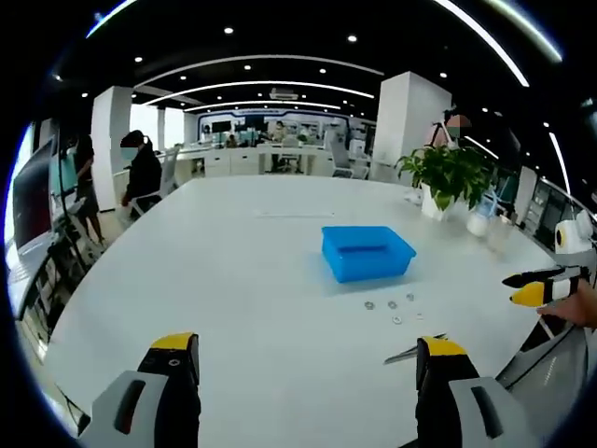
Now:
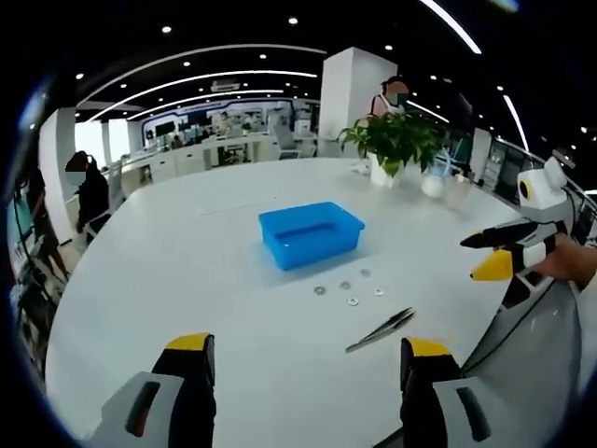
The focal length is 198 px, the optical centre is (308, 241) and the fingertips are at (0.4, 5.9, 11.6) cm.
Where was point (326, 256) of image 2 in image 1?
[378, 276]
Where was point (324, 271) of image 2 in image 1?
[374, 288]
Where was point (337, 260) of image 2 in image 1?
[387, 281]
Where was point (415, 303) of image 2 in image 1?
[450, 330]
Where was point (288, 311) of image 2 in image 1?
[338, 319]
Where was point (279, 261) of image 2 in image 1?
[336, 274]
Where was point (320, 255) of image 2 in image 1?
[373, 274]
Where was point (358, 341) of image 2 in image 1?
[397, 354]
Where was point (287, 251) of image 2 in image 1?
[345, 266]
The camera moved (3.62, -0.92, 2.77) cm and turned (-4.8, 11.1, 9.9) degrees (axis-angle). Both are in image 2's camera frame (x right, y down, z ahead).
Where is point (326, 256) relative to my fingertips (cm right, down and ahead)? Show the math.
Same point in image 1: (378, 276)
Lens distortion: too large to triangulate
Depth by eye ~ 35.6 cm
Right of the camera = (x - centre x) * depth / focal length = (326 - 308) * 35.6 / 198 = 3.2 cm
Down from the camera = (y - centre y) * depth / focal length = (256 - 241) * 35.6 / 198 = 2.7 cm
From the fingertips = (right, down, depth) - fingertips = (3.2, 2.7, 35.6) - (0.4, 5.9, 11.6) = (2.8, -3.2, 24.0) cm
Would closing now pinch that exact spot? no
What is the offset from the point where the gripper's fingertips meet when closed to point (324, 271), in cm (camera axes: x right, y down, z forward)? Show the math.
Same point in image 1: (374, 288)
Lens distortion: too large to triangulate
Depth by eye ~ 33.4 cm
Right of the camera = (x - centre x) * depth / focal length = (324 - 308) * 33.4 / 198 = 2.7 cm
Down from the camera = (y - centre y) * depth / focal length = (271 - 241) * 33.4 / 198 = 5.1 cm
From the fingertips = (right, down, depth) - fingertips = (2.7, 5.1, 33.4) - (0.4, 5.9, 11.6) = (2.3, -0.8, 21.8) cm
Would closing now pinch that exact spot? no
